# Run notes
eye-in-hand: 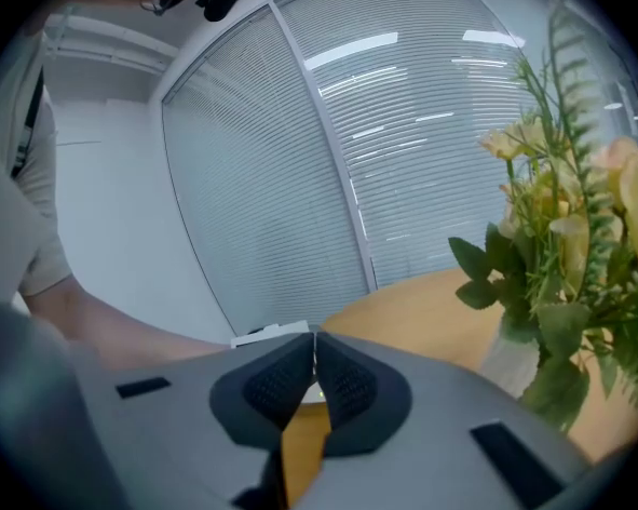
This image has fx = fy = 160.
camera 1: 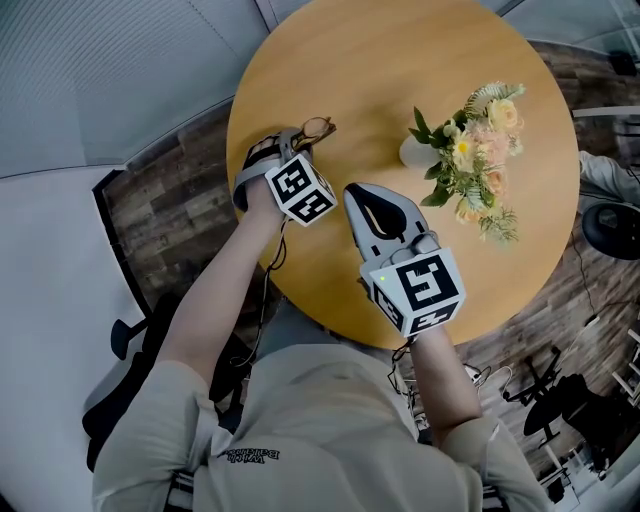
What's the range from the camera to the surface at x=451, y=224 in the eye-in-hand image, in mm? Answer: 542 mm.
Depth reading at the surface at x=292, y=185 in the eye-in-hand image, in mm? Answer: 666 mm.
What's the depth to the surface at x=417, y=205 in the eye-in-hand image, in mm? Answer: 564 mm.
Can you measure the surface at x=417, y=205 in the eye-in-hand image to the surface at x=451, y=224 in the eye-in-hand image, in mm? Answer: 163 mm.
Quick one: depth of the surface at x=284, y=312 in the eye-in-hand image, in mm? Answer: 929 mm.
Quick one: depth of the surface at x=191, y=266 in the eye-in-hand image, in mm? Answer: 993 mm.
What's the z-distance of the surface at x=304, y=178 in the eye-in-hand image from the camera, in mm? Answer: 645 mm.
